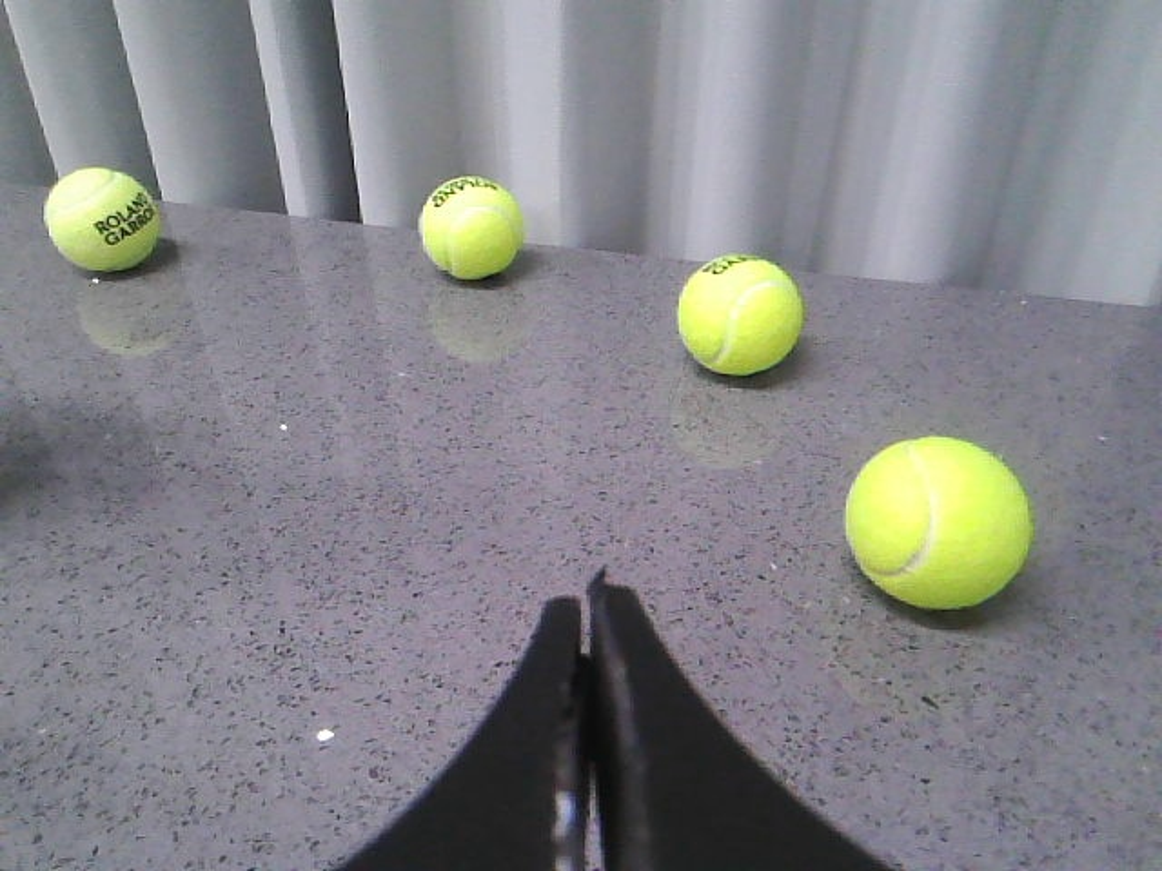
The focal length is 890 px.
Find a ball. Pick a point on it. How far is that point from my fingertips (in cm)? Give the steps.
Where the fingertips would meet: pixel (593, 657), depth ≈ 11.7 cm
Ball: pixel (937, 521), depth ≈ 32.2 cm
Forward = object depth - fingertip depth = 32.2 - 11.7 = 20.5 cm
Right of the fingertips ≈ 12.5 cm
Down from the fingertips ≈ 0.6 cm
Total distance = √(forward² + right² + down²) = √(20.5² + 12.5² + 0.6²) = 24.0 cm
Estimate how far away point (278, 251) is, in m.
0.651
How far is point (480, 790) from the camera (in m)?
0.073
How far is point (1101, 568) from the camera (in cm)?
37.1
